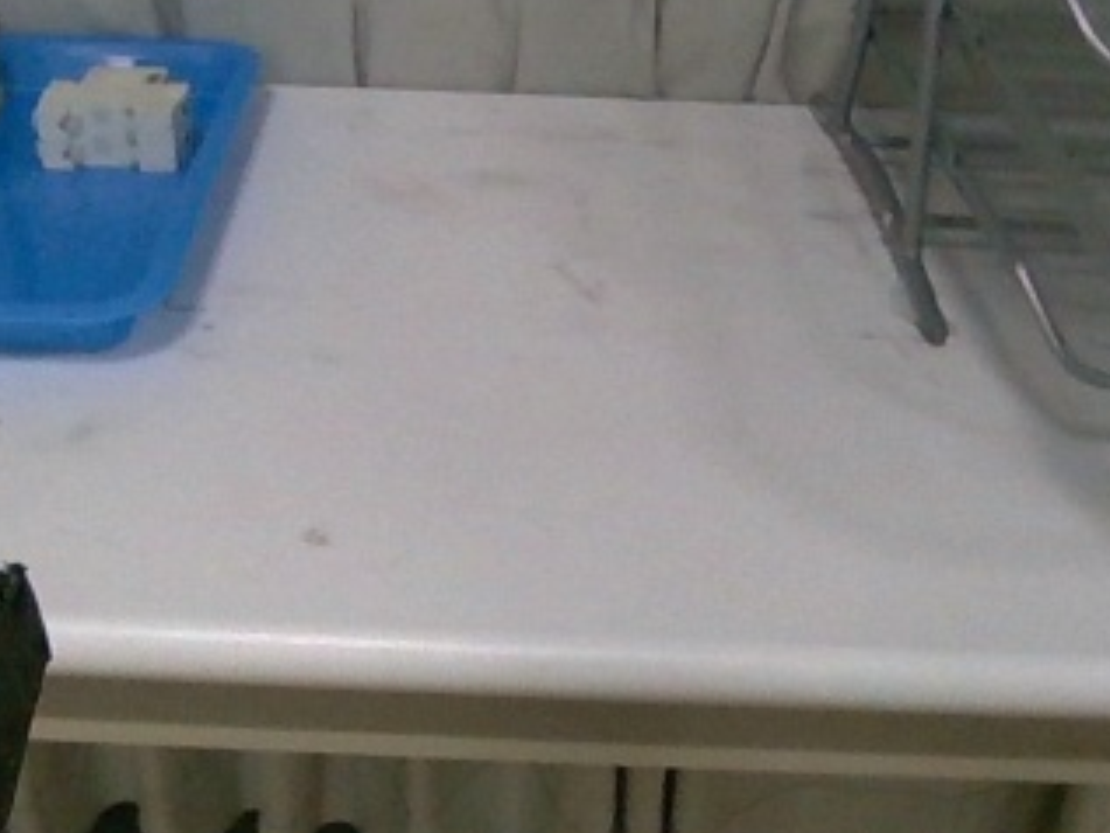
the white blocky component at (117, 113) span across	57 millimeters.
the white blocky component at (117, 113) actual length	81 millimeters.
